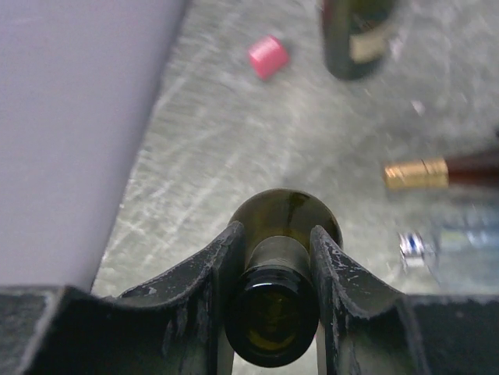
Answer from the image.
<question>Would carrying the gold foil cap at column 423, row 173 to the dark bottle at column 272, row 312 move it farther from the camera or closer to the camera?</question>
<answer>closer</answer>
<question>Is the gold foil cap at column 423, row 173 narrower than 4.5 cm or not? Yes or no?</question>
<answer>yes</answer>
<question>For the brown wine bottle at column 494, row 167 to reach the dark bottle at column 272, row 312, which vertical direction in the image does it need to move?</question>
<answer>down</answer>
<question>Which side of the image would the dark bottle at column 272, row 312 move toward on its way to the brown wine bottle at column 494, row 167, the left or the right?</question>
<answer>right</answer>
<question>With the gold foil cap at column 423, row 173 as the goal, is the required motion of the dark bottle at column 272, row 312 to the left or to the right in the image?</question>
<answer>right</answer>
